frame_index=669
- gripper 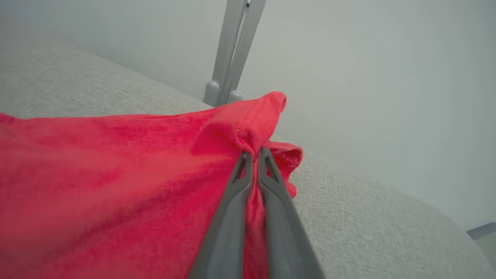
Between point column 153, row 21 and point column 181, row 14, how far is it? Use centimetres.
8.3

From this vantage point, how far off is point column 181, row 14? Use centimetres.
43.7

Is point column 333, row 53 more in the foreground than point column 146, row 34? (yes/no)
yes

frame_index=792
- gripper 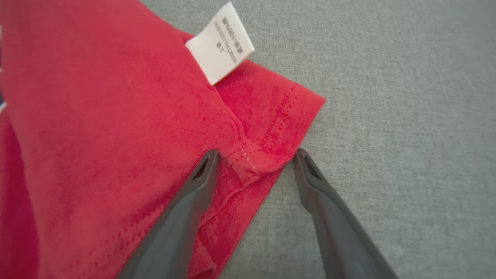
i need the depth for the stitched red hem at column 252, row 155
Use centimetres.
9.5

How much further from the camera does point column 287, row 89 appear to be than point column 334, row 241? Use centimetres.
4.3

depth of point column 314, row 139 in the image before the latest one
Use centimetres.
57.3

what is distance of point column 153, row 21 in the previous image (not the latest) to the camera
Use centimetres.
46.3

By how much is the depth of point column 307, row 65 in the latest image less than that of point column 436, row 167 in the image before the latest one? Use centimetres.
41.4

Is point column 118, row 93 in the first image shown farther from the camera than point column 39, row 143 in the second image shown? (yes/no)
yes

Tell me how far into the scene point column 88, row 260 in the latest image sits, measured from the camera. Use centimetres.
7.6

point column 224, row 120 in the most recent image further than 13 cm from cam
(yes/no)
no

